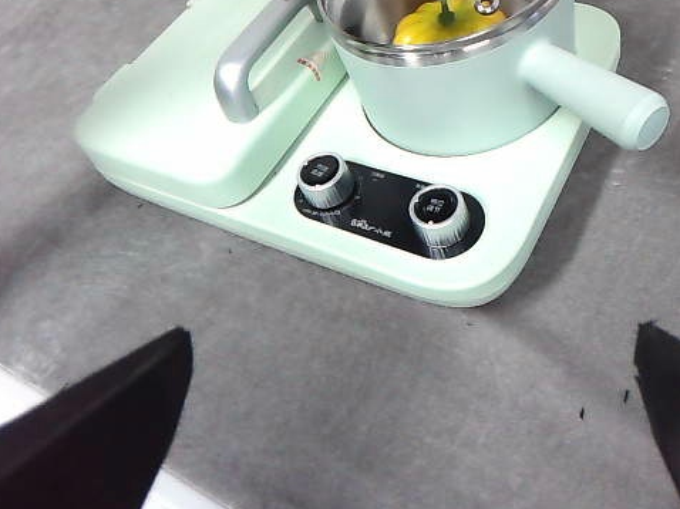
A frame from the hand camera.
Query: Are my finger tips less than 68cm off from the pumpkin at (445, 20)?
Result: Yes.
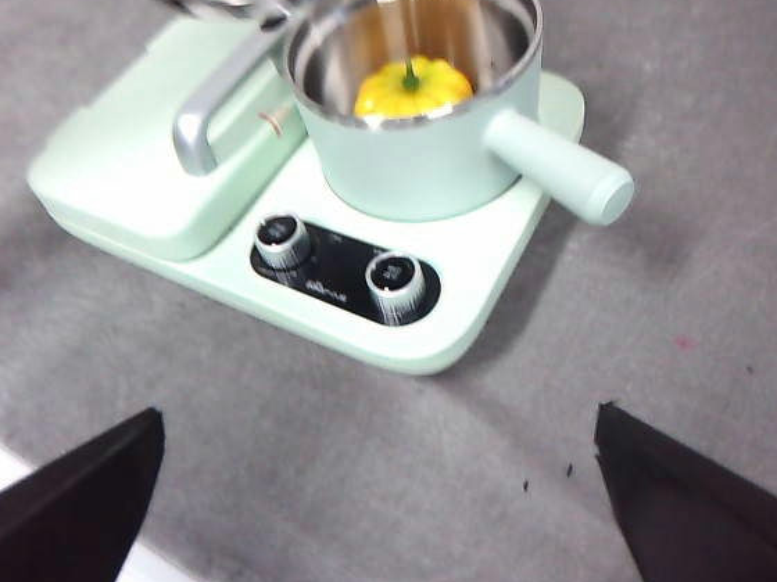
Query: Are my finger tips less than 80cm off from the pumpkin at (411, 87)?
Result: Yes.
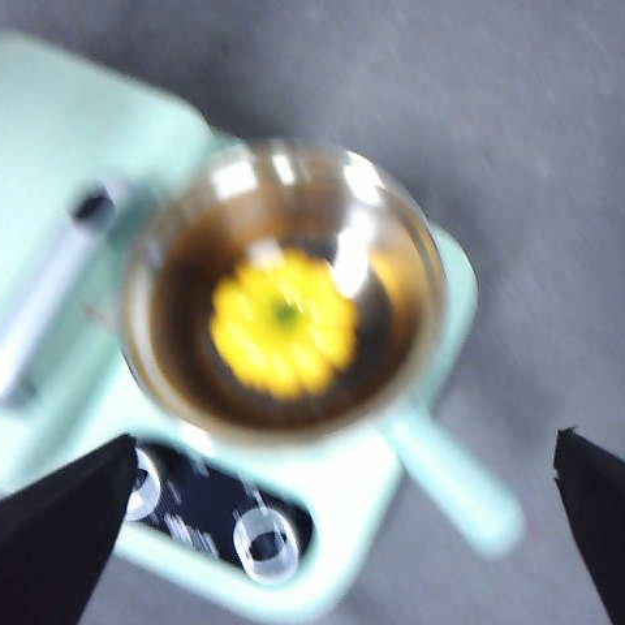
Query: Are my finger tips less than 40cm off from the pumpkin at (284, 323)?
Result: Yes.
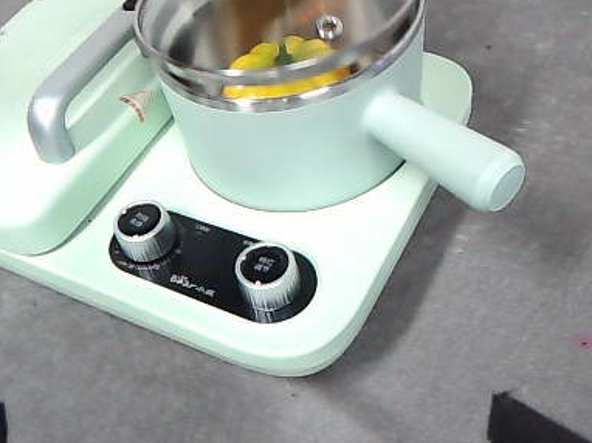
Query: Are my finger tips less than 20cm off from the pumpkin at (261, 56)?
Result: No.
